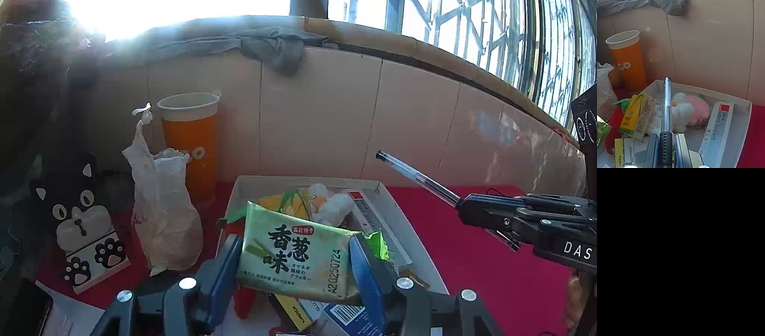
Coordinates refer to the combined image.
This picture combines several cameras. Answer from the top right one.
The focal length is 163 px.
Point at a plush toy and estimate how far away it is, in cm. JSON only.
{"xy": [686, 109], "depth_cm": 27.7}
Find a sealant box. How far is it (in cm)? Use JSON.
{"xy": [716, 128], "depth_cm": 28.7}
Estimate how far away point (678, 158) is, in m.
0.092
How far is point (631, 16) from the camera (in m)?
0.398
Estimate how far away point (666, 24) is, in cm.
36.3
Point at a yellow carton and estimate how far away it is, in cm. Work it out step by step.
Location: (637, 116)
Edges: (630, 136), (647, 94)
Size in the image = sqrt((647 - 630)^2 + (136 - 94)^2) = 45 px
Physical size: about 7.4 cm
Depth = focal length * physical size / size in the image = 163 * 7.4 / 45 = 26.8 cm
